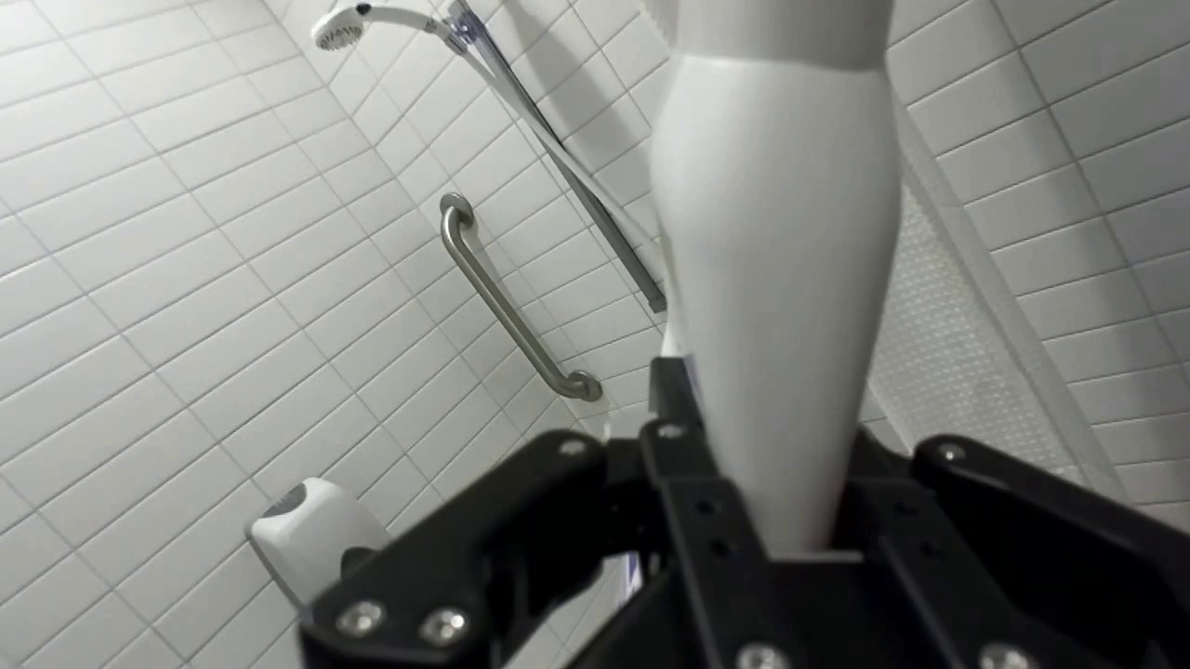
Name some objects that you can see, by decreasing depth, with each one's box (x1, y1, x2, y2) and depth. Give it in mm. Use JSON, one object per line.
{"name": "metal grab bar", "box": [440, 193, 602, 401], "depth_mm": 1315}
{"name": "white soap dispenser", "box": [247, 478, 391, 608], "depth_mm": 1016}
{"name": "grey shower rail", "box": [448, 0, 668, 313], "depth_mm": 1008}

